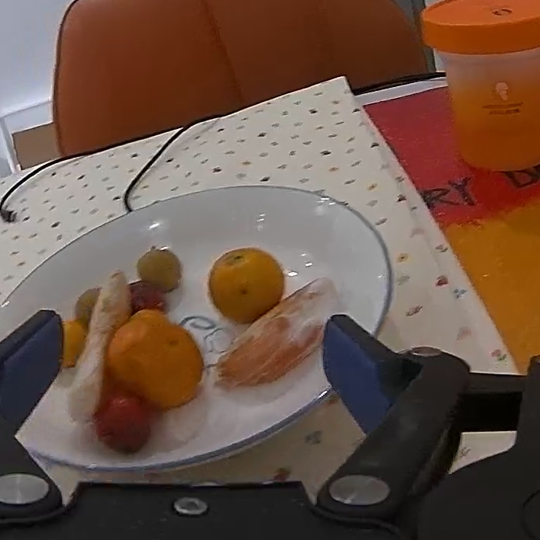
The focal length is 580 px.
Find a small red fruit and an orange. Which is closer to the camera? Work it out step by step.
Small red fruit: at (124, 419), depth ≈ 22.6 cm
Orange: at (245, 279), depth ≈ 27.8 cm
Comparison: 22.6 < 27.8
Answer: small red fruit
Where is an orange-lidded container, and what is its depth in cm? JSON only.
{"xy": [495, 40], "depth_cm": 30.8}
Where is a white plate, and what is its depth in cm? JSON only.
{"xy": [314, 233], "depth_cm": 30.7}
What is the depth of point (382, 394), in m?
0.096
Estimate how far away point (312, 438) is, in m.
0.221
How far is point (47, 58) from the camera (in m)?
1.768
